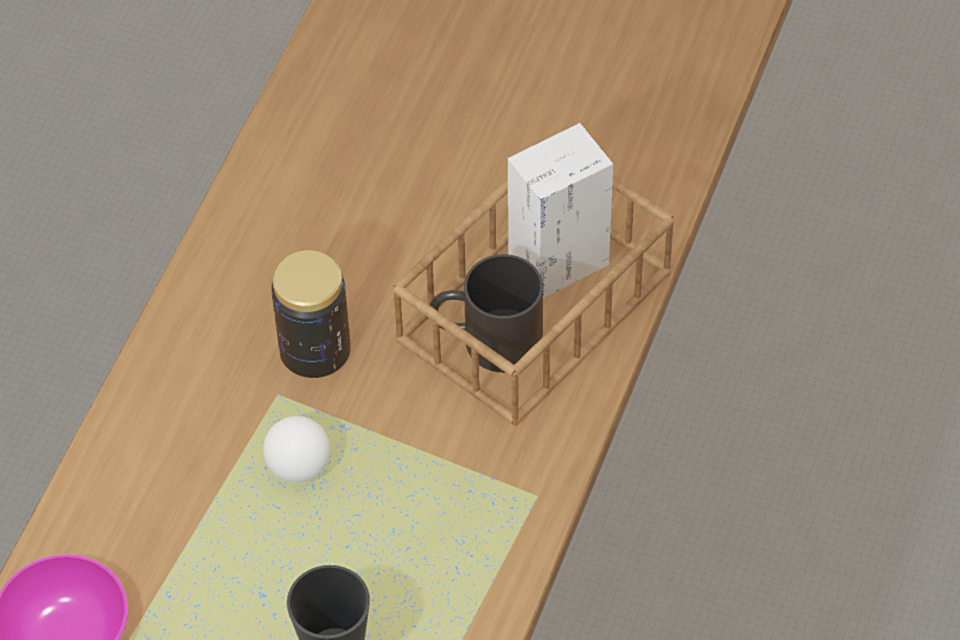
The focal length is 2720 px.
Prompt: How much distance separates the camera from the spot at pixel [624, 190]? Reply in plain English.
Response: Measured from the camera, the spot at pixel [624, 190] is 2.82 m away.

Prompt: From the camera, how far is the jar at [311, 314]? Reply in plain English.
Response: From where the picture was taken, the jar at [311, 314] is about 2.71 m away.

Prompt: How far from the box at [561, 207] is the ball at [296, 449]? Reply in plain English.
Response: The direct distance between the ball at [296, 449] and the box at [561, 207] works out to 0.36 m.

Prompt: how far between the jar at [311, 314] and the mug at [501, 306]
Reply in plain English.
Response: Measured point to point, the jar at [311, 314] and the mug at [501, 306] are 0.23 m apart.

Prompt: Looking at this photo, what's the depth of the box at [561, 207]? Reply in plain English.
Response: From where the picture was taken, the box at [561, 207] is about 2.75 m away.

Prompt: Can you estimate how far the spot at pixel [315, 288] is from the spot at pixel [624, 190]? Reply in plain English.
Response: Straight-line distance, the spot at pixel [624, 190] to the spot at pixel [315, 288]: 0.35 m.

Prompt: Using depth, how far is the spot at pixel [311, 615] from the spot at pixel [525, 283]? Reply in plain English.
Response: A straight line from the spot at pixel [311, 615] to the spot at pixel [525, 283] would be 0.43 m long.

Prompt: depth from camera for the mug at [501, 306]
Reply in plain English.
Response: By my estimate, the mug at [501, 306] is 2.84 m from the camera.

